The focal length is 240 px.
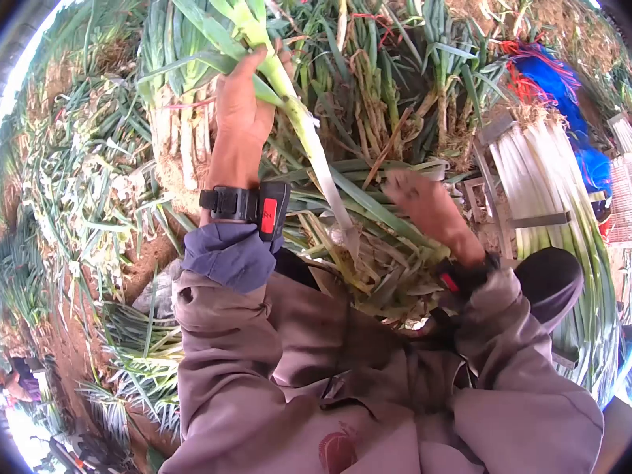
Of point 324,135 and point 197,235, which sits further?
point 324,135

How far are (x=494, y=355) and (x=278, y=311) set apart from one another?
315 millimetres

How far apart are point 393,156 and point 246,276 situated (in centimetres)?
65.7

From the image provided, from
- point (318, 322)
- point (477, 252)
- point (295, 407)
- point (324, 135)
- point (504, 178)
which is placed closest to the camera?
point (295, 407)

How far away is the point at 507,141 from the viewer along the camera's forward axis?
18.13 inches

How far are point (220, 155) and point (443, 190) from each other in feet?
0.980

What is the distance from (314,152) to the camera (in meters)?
0.342

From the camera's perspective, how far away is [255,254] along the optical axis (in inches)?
9.60

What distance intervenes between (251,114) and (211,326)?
9.51 inches

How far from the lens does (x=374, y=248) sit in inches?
22.34

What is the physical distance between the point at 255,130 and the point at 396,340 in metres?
0.363

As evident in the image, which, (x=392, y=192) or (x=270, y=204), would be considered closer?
(x=270, y=204)

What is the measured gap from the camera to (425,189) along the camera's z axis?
1.039 feet

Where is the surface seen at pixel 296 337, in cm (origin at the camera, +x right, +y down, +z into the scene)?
(-3.0, 15.3, 34.8)

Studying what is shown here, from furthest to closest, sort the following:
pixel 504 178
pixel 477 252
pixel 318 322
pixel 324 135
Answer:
pixel 324 135 → pixel 504 178 → pixel 318 322 → pixel 477 252

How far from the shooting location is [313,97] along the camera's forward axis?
0.792m

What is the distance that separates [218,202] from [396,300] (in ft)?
1.574

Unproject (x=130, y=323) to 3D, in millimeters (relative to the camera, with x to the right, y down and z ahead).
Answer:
(-829, 386, 799)

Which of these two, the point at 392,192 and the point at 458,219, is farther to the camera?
the point at 392,192

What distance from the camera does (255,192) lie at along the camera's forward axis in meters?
0.265

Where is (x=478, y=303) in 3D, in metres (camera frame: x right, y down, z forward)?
(0.232, 0.096, 0.280)

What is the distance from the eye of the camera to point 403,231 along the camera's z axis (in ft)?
1.829

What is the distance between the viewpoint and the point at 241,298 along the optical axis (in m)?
0.254
